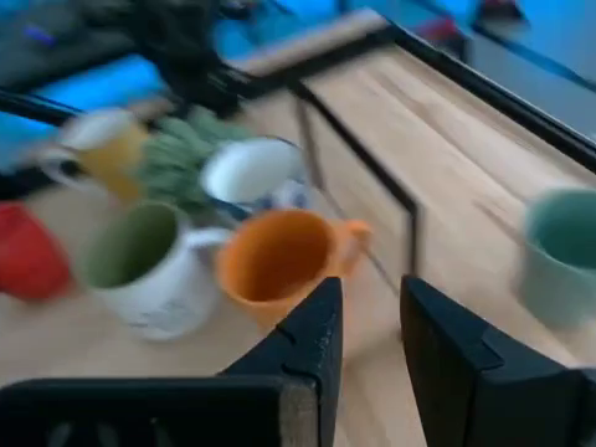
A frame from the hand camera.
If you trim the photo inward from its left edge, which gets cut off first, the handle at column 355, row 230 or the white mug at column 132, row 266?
the white mug
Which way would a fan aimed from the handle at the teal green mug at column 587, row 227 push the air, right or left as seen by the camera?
right
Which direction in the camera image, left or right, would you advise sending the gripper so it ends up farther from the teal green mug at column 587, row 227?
left
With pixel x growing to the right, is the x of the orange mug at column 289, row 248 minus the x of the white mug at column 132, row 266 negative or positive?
positive
